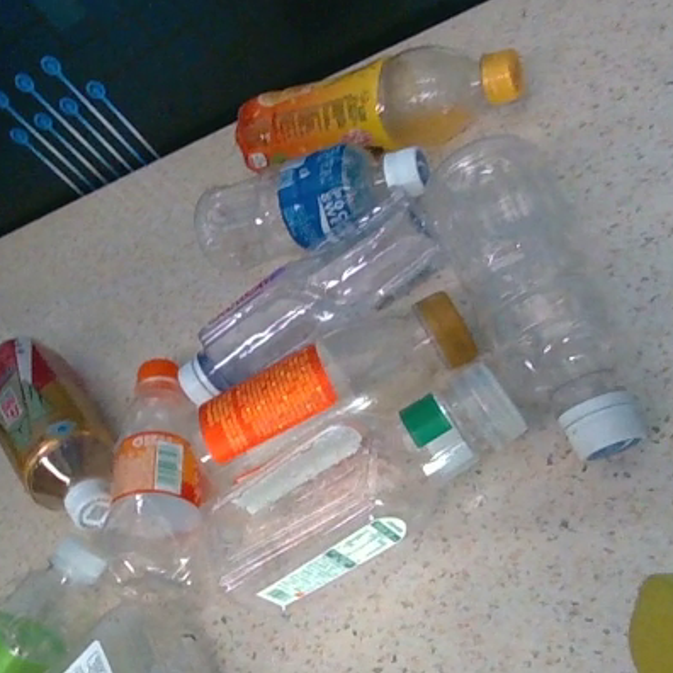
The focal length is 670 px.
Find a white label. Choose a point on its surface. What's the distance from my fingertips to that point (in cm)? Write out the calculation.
Where the fingertips would meet: pixel (299, 610), depth ≈ 9.3 cm
White label: pixel (383, 534), depth ≈ 31.2 cm
Ahead = object depth - fingertip depth = 31.2 - 9.3 = 21.9 cm
Right of the fingertips ≈ 4.3 cm
Down from the fingertips ≈ 4.6 cm
Total distance = sqrt(ahead^2 + right^2 + down^2) = sqrt(21.9^2 + 4.3^2 + 4.6^2) = 22.8 cm
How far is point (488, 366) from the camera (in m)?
0.312
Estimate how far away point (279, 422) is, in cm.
34.4
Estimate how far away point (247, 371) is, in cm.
40.5
